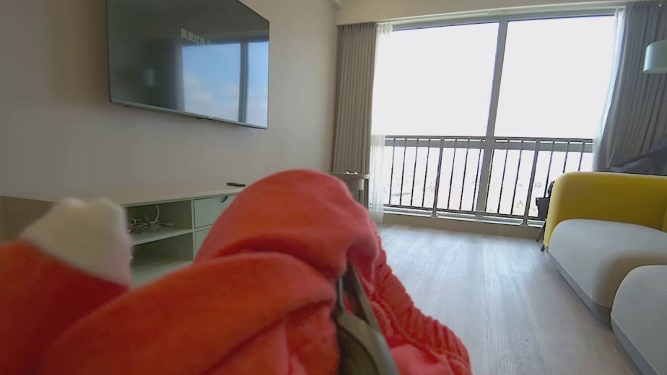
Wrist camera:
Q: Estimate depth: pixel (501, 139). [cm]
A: Approx. 331.2 cm
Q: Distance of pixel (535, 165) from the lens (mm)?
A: Approx. 3222 mm
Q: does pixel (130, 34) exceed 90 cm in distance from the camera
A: Yep
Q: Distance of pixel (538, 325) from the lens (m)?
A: Approx. 1.500 m
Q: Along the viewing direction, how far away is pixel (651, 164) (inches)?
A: Approx. 103.7 in
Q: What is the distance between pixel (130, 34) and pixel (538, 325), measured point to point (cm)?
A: Approx. 214.8 cm
